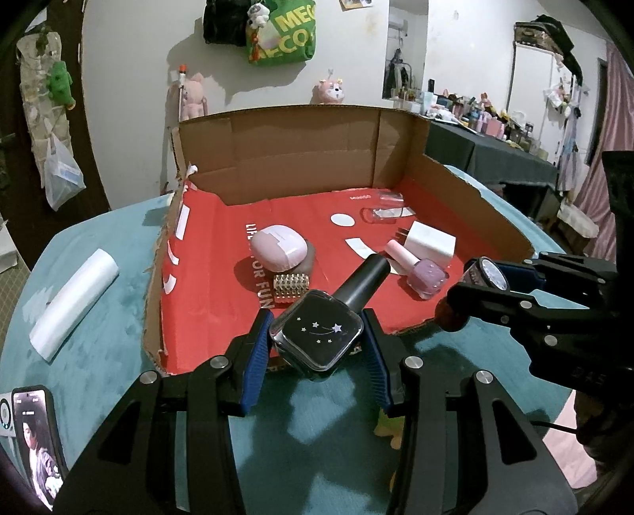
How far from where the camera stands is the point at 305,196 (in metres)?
0.363

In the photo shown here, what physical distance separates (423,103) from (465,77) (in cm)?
56.5

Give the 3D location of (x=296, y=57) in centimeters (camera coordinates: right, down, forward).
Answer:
(-8.3, -91.9, 87.9)

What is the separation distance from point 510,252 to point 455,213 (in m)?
0.103

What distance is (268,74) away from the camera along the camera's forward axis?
98.9 centimetres

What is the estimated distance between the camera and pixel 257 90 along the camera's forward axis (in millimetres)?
1031

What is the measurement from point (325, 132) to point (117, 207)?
154.0 cm

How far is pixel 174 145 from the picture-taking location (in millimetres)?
231

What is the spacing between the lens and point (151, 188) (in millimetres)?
1191

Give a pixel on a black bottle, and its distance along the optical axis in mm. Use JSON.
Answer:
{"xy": [317, 329], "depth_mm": 102}

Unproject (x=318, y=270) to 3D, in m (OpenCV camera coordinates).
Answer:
(0.004, 0.017, 0.247)

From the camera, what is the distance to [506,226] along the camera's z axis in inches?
8.64

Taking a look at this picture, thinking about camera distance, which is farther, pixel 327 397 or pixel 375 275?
pixel 327 397

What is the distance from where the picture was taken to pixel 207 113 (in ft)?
3.269

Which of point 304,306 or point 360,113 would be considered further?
point 360,113

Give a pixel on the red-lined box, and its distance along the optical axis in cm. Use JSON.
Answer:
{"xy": [396, 151], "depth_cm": 35.8}

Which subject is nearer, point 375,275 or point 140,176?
point 375,275

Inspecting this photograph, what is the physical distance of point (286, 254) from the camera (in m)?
0.204

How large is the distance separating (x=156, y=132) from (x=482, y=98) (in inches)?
88.12
